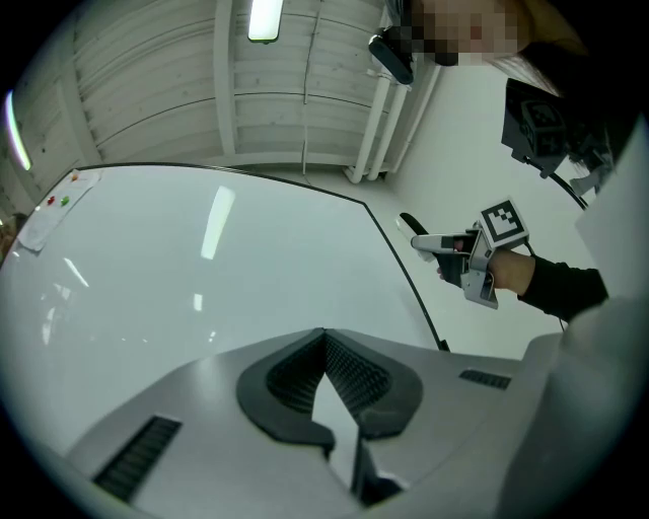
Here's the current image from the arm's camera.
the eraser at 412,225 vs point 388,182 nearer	the eraser at 412,225
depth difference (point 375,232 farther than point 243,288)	288 mm
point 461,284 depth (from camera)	208 mm
